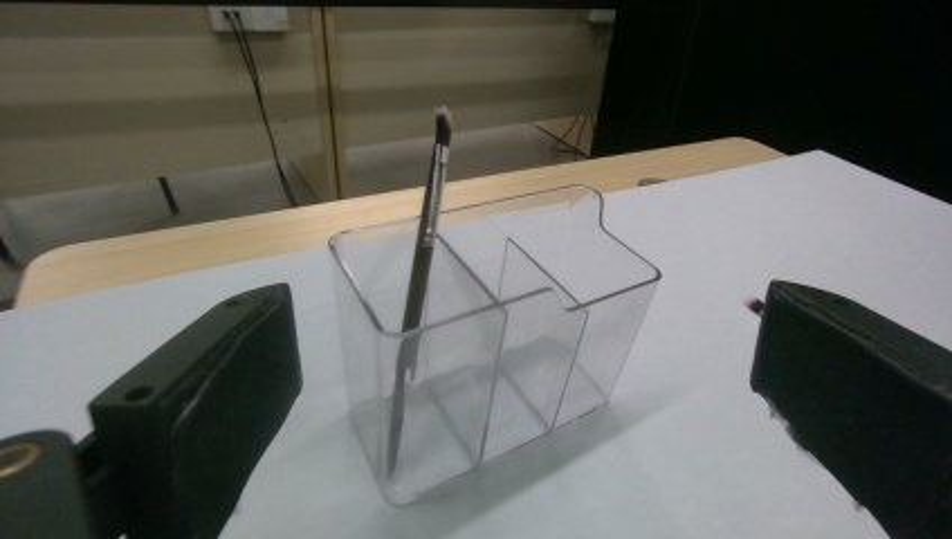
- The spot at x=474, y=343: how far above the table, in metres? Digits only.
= 0.087
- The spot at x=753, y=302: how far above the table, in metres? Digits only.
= 0.000
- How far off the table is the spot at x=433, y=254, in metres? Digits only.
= 0.090
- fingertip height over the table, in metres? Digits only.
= 0.131
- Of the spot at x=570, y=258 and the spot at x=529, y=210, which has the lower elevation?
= spot at x=570, y=258
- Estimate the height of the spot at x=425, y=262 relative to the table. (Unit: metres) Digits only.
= 0.089
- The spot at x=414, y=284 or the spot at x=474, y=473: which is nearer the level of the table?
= spot at x=474, y=473
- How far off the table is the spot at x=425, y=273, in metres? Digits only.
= 0.085
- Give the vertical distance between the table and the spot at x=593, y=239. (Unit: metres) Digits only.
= 0.079
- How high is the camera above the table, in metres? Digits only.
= 0.203
